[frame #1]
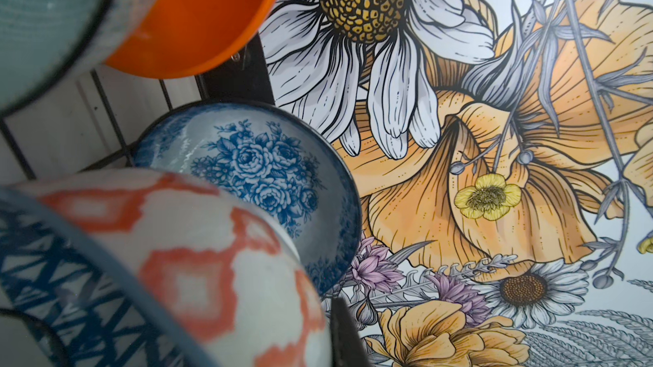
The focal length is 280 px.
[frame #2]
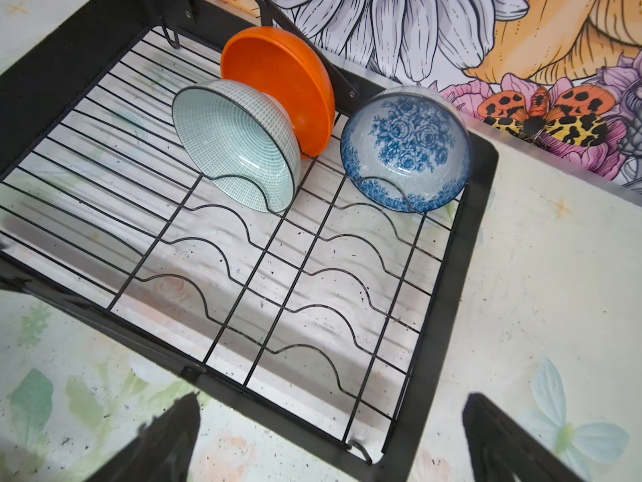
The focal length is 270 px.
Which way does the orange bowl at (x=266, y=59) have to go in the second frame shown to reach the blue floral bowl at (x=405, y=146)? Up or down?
down

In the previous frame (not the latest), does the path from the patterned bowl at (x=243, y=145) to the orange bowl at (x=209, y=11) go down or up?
up

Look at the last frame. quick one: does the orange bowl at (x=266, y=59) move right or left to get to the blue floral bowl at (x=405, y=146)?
right

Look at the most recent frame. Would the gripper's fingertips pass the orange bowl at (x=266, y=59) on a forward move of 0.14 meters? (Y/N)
N.

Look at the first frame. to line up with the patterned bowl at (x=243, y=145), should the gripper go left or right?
left

